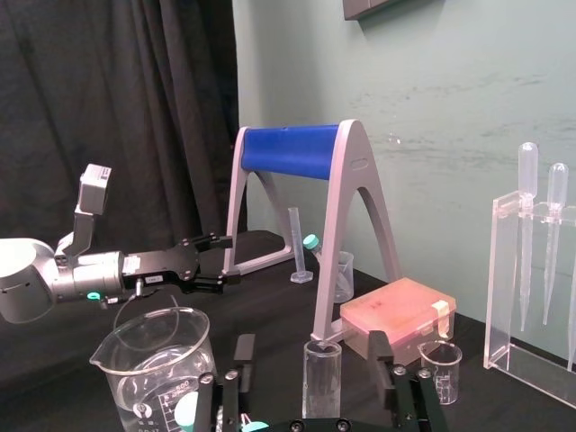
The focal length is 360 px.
The picture puts point (75, 66) at a depth of 1.076 m.
Between point (207, 138) and point (111, 134), the one that lies farther from the camera is point (111, 134).
Point (148, 34) lies at roughly 1.002 m from the camera.
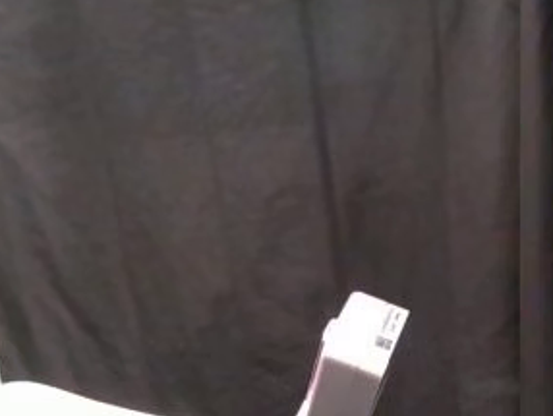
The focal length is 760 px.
The picture puts point (430, 74) at a depth of 1.132 m.
Between point (453, 204) and point (84, 320), the one that lies farther from the camera is point (84, 320).
Point (22, 39) lies at roughly 1.310 m from the camera.
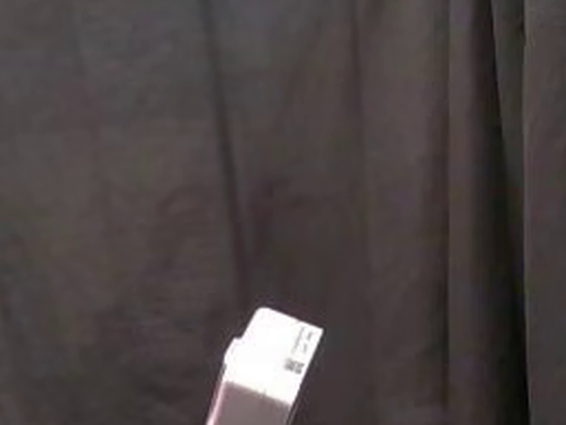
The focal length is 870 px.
The picture puts point (419, 397) at a depth of 1.107 m.
Point (410, 161) lies at roughly 1.092 m from the camera.
